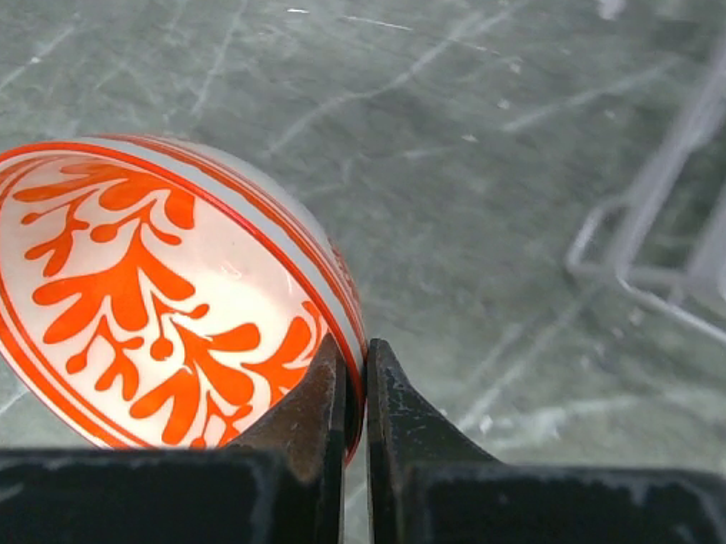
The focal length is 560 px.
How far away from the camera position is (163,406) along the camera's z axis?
0.17m

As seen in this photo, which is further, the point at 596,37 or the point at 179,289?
the point at 596,37

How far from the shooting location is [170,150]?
0.414ft

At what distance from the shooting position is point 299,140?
23.8cm

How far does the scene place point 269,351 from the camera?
17.3cm

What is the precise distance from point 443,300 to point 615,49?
0.13 m

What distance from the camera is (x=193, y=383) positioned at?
17.8 centimetres

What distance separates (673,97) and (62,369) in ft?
0.85

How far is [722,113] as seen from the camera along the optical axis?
0.24 m

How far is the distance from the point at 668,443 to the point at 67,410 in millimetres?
247

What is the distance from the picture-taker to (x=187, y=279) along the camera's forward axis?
170mm

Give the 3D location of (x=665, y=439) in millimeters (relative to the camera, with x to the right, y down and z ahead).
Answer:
(138, 76, 252)

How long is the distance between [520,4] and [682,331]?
0.16 metres

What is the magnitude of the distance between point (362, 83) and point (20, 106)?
0.14 meters

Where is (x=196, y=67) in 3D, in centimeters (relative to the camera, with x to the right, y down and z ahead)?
(-7.0, -8.5, 23.4)

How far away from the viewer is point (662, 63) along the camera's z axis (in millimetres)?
239

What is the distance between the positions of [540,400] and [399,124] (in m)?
0.14

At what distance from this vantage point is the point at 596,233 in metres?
0.24

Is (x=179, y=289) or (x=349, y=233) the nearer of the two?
(x=179, y=289)

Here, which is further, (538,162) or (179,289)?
(538,162)

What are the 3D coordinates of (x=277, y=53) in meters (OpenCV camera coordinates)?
(-0.036, -0.091, 0.235)
